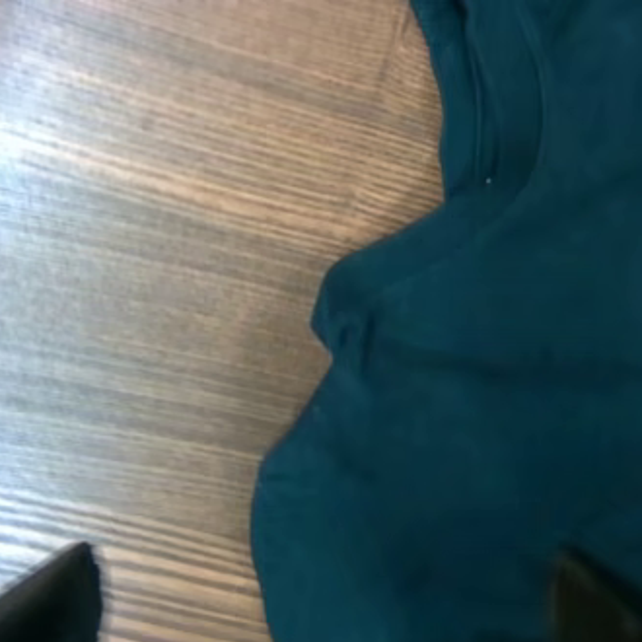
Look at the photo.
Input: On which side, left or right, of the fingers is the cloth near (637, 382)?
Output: Right
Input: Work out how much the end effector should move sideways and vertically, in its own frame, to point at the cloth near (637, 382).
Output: 5.1in right / 2.2in down
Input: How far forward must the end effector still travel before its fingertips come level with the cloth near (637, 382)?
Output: Roughly 6.3in
